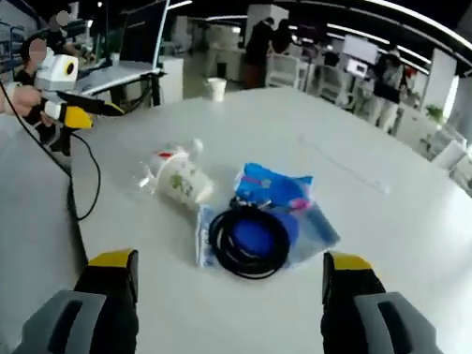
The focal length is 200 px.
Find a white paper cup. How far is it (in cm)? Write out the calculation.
Position in the image: (183, 181)
Opposite edges: (170, 197), (198, 168)
Size in the image = √((198 - 170)² + (197 - 168)²) = 40 px
True size ≈ 6.4 cm
Depth = focal length × true size / size in the image = 200 × 6.4 / 40 = 32.0 cm
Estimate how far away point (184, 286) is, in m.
0.212
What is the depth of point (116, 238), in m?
0.252
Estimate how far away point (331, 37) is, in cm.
251.2
